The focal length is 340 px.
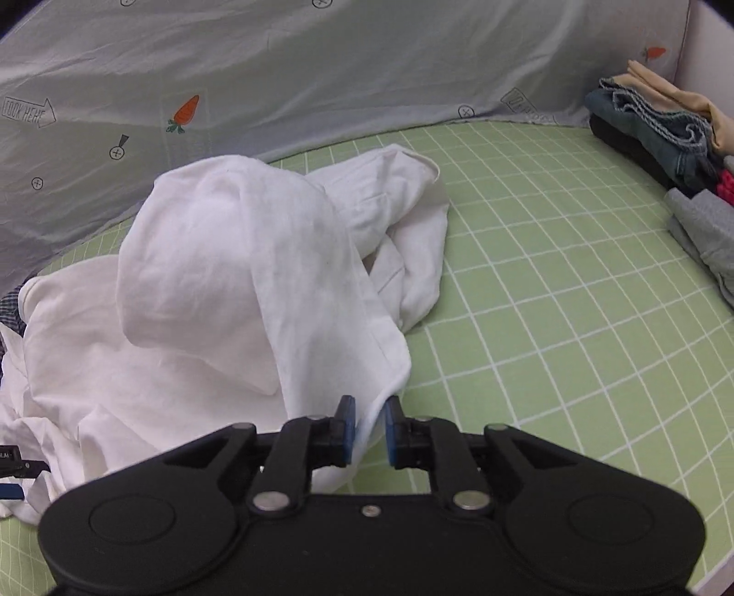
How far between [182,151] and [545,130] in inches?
23.50

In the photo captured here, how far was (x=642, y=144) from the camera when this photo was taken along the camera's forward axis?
1.056 feet

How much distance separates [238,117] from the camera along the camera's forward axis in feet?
1.429

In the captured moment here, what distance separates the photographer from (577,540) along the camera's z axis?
4.0cm

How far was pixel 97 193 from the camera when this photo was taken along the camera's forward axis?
0.426 metres

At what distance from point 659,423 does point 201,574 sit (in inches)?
11.02

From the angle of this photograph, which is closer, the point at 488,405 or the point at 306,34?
the point at 488,405

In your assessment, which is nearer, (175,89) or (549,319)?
(549,319)

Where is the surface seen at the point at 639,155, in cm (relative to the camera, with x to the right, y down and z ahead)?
(40.6, -24.9, 36.3)

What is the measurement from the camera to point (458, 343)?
0.810 ft

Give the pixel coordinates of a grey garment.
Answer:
[702, 229]

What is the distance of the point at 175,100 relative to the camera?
37.4 centimetres

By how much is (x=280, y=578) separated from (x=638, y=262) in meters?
0.379

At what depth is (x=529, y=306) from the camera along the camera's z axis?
0.258m

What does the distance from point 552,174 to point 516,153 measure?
0.221ft

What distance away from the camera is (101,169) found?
0.400 meters

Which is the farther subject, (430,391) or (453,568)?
(430,391)

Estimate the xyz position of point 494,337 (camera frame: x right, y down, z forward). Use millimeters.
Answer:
(90, 14, 246)

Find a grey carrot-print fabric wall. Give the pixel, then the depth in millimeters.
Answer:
(320, 69), 410 millimeters
